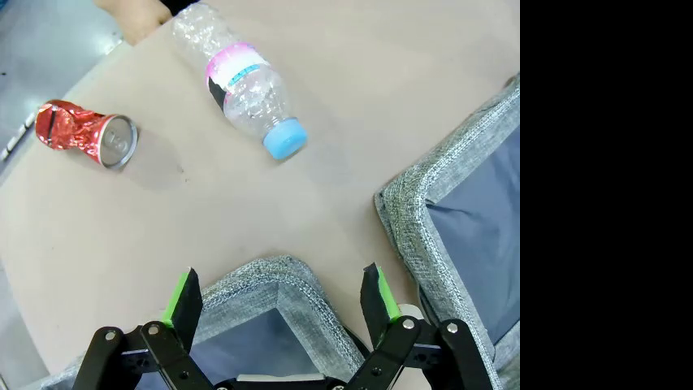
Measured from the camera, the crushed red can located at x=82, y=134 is two hundred twenty-nine millimetres away.
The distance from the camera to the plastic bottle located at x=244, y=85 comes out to two hundred seven millimetres.
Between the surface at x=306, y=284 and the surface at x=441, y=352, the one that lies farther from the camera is the surface at x=306, y=284.
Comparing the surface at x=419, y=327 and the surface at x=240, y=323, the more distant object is the surface at x=240, y=323.
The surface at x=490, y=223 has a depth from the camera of two hundred four millimetres.
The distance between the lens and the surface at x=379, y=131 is two hundred thirty-six millimetres.
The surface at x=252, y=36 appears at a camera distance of two hundred sixty-five millimetres.
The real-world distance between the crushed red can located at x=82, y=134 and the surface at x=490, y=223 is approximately three hundred seventy-six millimetres.
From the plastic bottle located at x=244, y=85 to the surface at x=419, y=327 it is one hundred eighty-nine millimetres.
